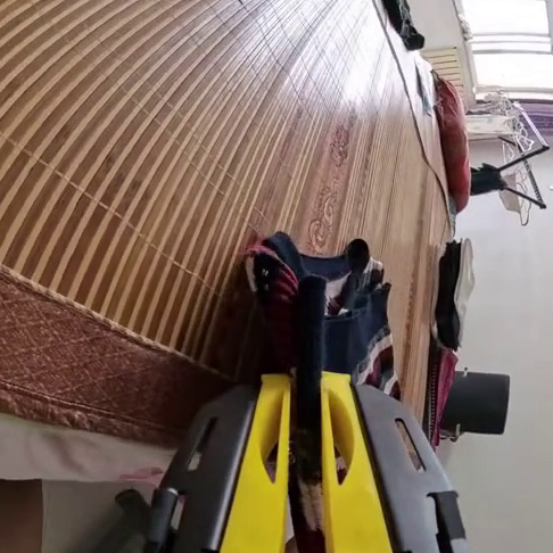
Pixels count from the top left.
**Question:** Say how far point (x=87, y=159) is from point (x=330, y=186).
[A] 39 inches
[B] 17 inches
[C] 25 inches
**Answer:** [B] 17 inches

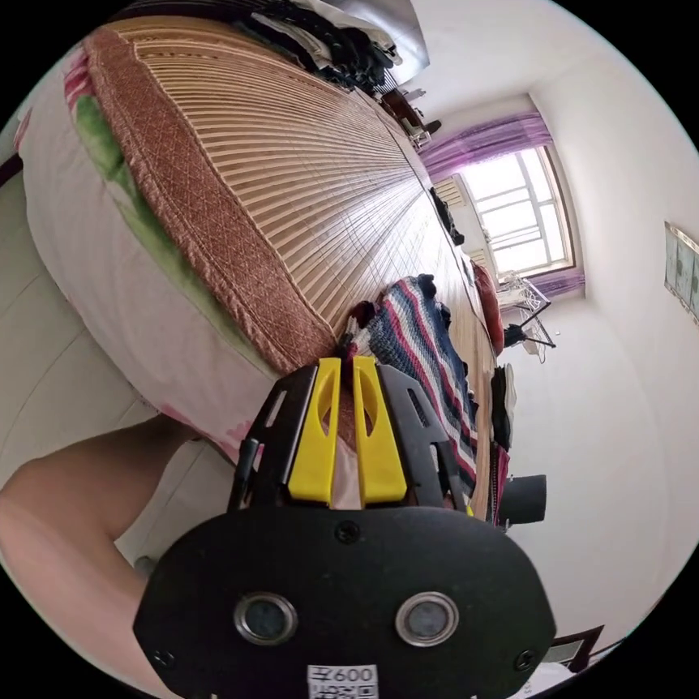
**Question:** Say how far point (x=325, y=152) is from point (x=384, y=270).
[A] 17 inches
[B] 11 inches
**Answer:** [B] 11 inches

